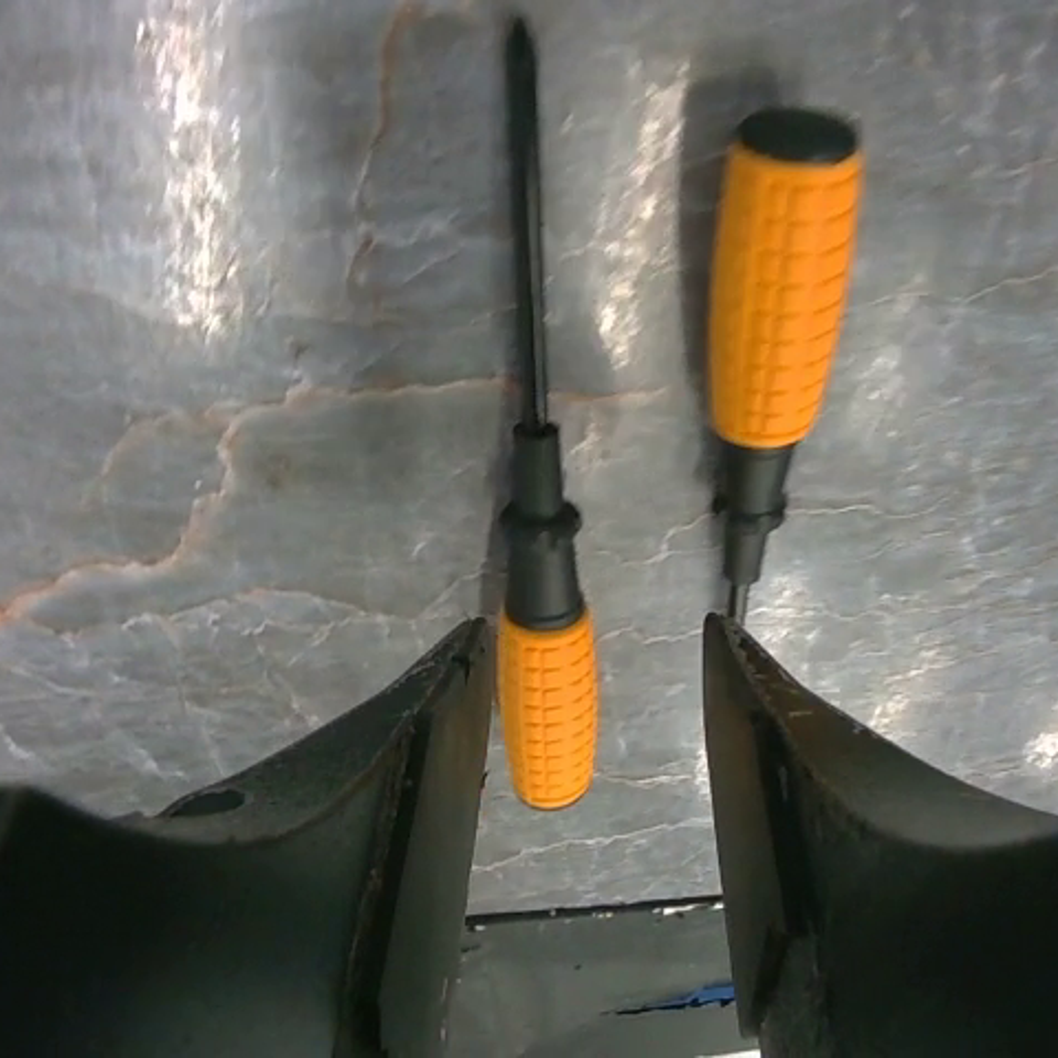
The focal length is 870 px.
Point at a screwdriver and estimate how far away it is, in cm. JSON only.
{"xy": [785, 221], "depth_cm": 12.9}
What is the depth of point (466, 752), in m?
0.12
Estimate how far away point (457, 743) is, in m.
0.11
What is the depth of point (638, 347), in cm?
16.1
